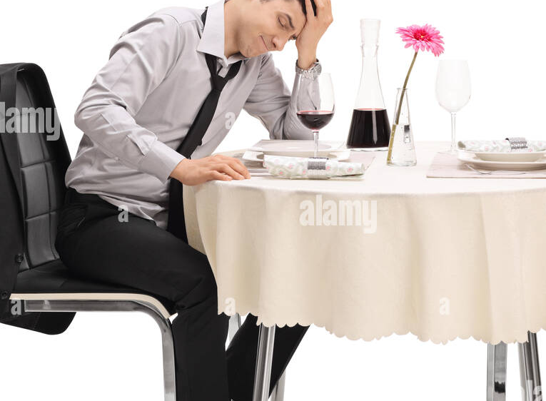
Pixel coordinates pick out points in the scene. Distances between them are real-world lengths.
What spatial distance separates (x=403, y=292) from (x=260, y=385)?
0.63 m

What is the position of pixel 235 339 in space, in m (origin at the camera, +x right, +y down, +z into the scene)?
(-0.14, 0.50, 4.09)

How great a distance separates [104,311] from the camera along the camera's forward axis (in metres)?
3.78

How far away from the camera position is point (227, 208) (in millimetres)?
3473

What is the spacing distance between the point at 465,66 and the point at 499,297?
989 millimetres

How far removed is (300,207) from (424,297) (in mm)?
447

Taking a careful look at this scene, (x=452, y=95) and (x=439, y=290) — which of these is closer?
(x=439, y=290)

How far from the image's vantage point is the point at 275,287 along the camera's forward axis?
11.0ft

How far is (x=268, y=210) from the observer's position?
11.0 ft

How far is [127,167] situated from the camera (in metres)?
3.92

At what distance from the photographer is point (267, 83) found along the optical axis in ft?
14.4

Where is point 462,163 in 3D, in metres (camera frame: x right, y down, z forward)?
(0.63, -0.13, 3.77)

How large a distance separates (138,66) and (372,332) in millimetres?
1240

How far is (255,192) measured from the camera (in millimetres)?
3403

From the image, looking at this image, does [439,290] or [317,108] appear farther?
[317,108]

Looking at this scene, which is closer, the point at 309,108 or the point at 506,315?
the point at 506,315

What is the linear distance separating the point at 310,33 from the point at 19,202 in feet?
3.92

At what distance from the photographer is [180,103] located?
402 cm

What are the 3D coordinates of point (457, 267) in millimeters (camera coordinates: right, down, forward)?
(536, 195, 3254)

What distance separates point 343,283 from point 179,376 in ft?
2.49

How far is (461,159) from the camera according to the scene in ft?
12.3
